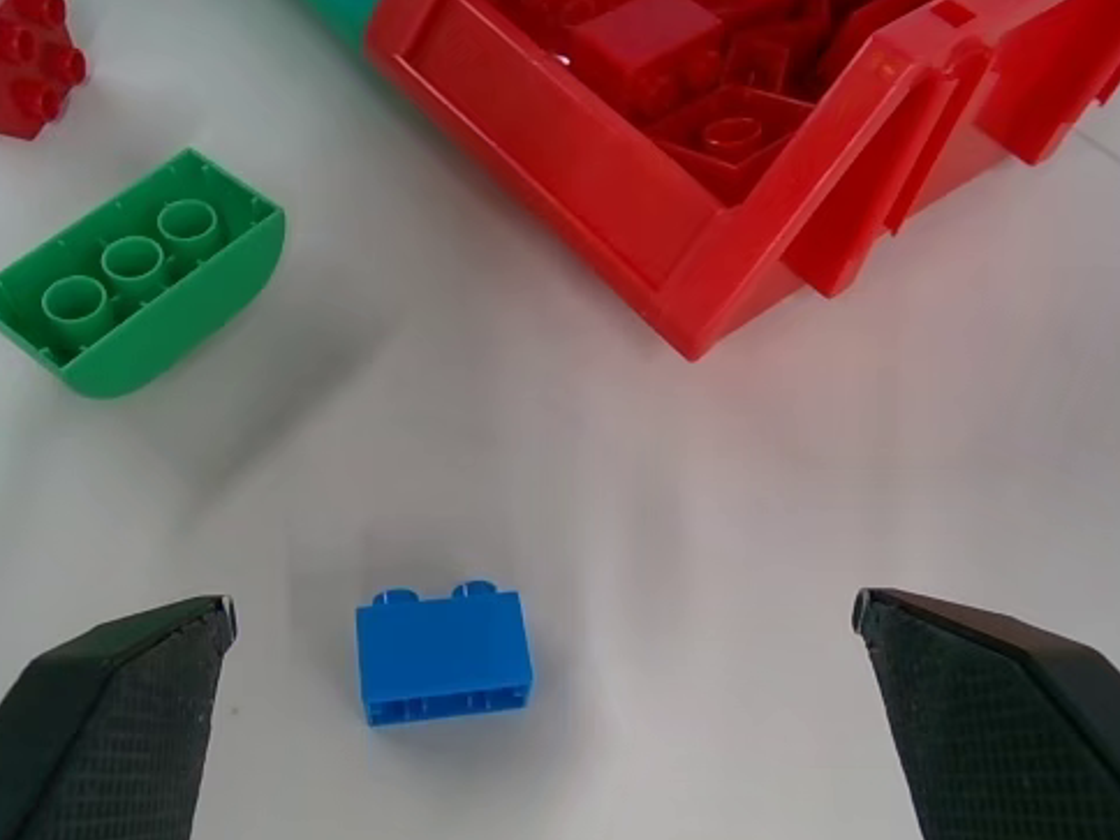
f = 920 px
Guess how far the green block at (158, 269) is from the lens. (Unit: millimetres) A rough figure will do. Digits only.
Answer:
189
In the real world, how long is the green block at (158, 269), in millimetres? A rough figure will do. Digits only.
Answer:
60
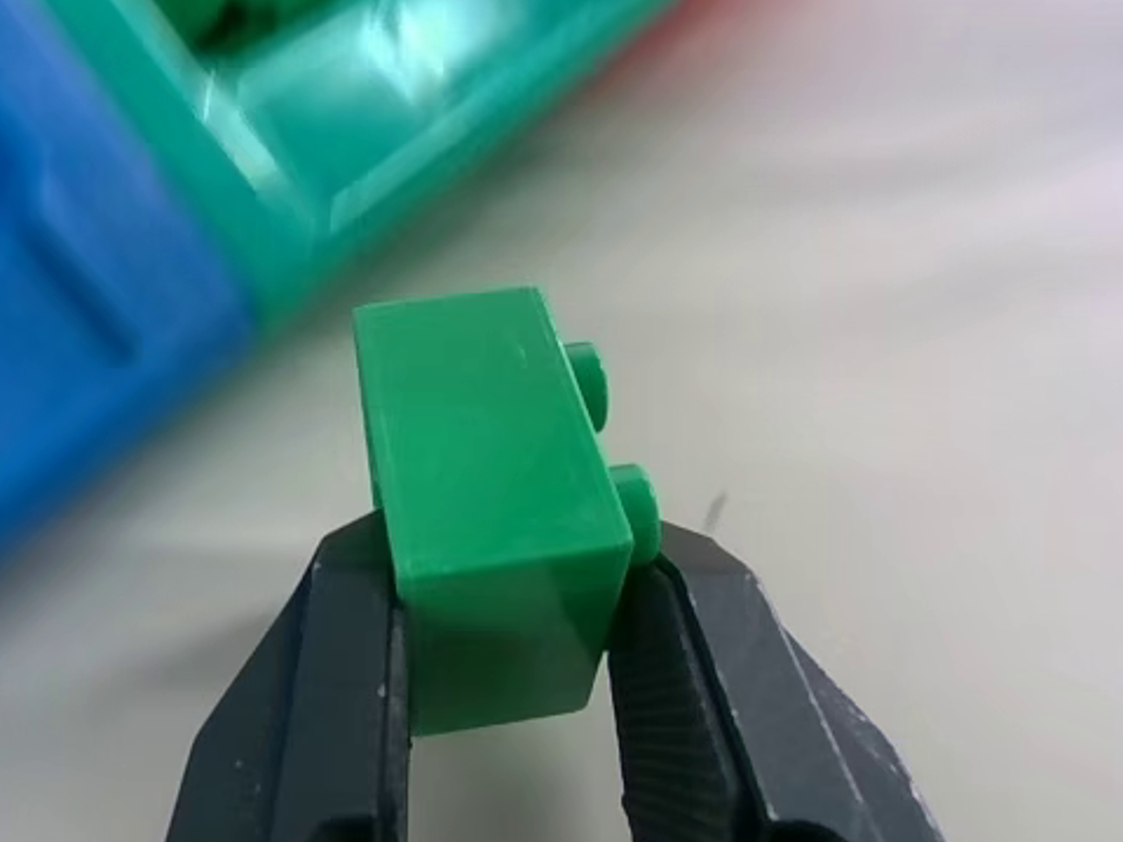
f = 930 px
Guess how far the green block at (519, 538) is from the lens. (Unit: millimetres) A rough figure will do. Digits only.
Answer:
75
